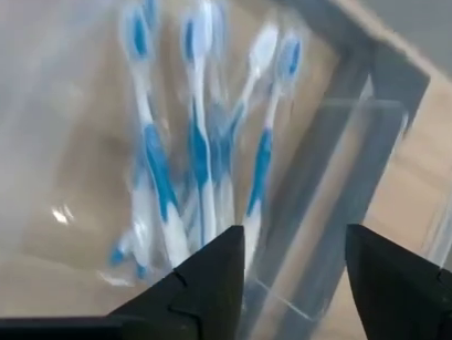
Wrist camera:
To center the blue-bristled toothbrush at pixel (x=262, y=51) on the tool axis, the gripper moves 1.5 centimetres left and 5.2 centimetres up.
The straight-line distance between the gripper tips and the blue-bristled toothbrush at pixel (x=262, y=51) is 18.2 centimetres.
